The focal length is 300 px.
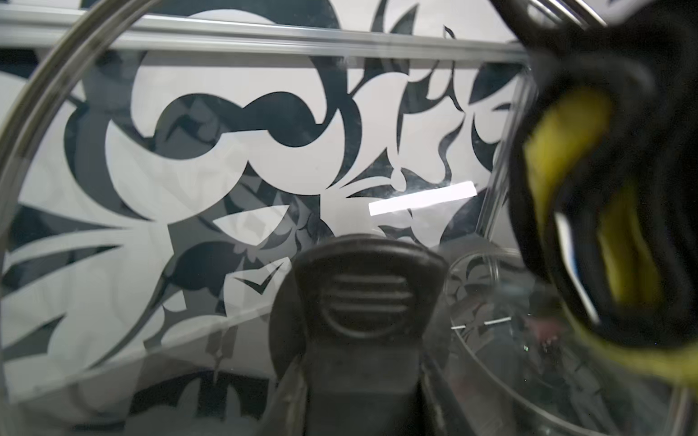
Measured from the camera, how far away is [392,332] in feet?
0.270

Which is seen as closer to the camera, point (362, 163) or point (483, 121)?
point (362, 163)

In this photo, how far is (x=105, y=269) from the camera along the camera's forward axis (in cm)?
41.3

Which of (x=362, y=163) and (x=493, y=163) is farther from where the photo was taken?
(x=493, y=163)

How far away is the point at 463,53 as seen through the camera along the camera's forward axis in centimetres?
53.3

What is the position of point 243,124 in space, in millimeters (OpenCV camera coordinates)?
(-146, -123, 419)

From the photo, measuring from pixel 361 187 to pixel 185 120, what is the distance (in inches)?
12.08

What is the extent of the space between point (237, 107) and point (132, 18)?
293 millimetres

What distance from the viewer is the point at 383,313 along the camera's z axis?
0.265 feet

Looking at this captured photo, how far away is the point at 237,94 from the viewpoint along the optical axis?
1.307 feet

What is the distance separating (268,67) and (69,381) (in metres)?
0.481

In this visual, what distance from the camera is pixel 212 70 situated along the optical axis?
1.215 feet

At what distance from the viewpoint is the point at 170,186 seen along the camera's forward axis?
40.9 centimetres

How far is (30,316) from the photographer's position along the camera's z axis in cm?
39.1

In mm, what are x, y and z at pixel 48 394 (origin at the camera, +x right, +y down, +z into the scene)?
(-390, 213, 416)

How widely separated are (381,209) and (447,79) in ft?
0.893

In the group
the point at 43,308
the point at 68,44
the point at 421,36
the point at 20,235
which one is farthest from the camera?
the point at 421,36

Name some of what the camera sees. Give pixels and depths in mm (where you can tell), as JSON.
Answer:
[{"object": "glass", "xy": [198, 128]}, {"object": "cloth", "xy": [573, 142], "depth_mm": 80}]
